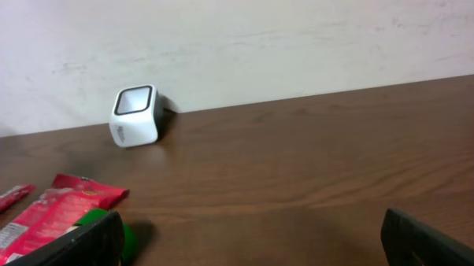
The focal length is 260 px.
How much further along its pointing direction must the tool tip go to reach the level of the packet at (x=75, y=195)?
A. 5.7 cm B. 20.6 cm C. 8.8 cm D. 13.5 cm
B
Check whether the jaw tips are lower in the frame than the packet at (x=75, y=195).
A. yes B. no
A
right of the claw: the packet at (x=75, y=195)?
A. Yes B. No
B
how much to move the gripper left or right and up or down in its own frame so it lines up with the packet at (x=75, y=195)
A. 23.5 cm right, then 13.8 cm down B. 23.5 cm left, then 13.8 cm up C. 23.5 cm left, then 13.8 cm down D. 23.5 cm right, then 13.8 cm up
C
